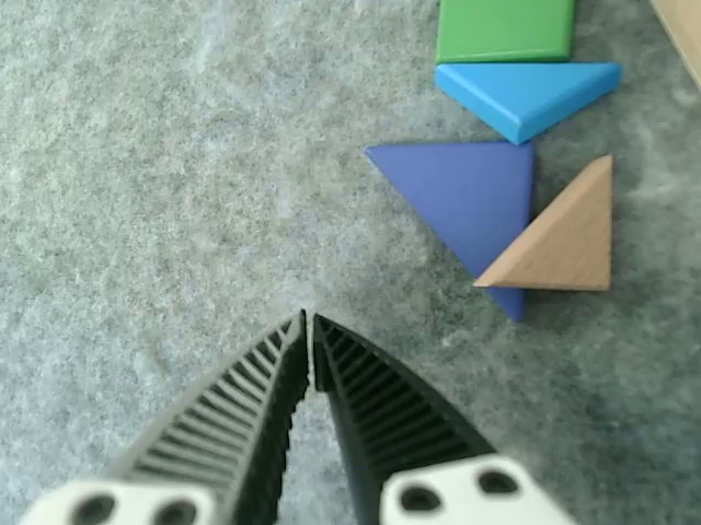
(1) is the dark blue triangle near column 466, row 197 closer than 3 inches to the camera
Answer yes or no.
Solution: no
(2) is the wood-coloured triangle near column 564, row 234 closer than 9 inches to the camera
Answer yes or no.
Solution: yes
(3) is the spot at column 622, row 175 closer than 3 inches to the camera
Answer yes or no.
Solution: no
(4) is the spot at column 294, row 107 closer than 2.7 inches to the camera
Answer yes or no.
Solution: no
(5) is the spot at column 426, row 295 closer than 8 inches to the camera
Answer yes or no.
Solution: yes
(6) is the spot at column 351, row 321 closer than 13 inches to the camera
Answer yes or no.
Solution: yes
